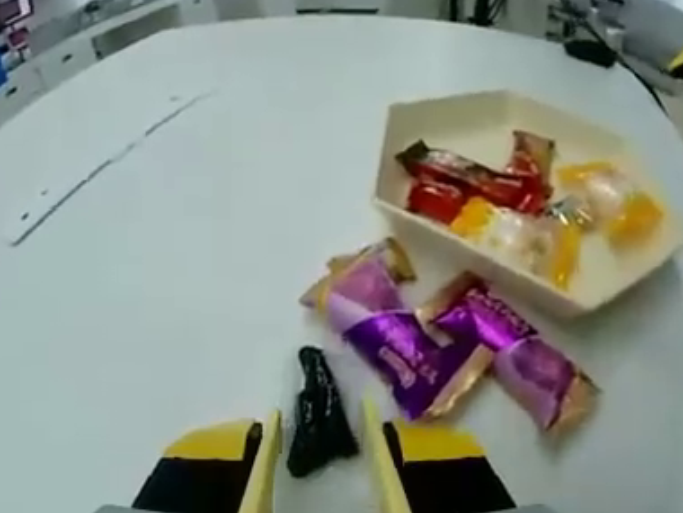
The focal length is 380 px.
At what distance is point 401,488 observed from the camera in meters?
0.069

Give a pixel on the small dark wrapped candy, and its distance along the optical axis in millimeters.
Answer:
(317, 414), 141 millimeters

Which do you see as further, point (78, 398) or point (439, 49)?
point (439, 49)

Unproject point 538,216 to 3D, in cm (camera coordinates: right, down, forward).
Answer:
(10.9, -2.2, 18.9)

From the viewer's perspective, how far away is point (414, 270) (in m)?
0.196

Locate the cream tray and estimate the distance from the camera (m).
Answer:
[606,296], 0.135 m

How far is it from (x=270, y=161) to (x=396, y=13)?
221.0 centimetres

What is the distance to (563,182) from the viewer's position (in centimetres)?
22.3

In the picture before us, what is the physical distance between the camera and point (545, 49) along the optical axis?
0.512m

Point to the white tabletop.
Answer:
[38,339]

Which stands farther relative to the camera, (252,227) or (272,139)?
(272,139)

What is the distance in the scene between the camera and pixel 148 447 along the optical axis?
0.134 meters

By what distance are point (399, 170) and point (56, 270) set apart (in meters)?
0.248

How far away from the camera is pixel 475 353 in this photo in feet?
0.472

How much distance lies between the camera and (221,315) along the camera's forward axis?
183mm

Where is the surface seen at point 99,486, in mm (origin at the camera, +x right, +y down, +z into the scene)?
(-104, 101, 118)

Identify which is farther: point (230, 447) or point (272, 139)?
point (272, 139)

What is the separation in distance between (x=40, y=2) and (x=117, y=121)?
18.379 feet

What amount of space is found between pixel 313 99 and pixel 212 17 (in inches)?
118.18

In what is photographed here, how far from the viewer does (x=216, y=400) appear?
15.1 centimetres
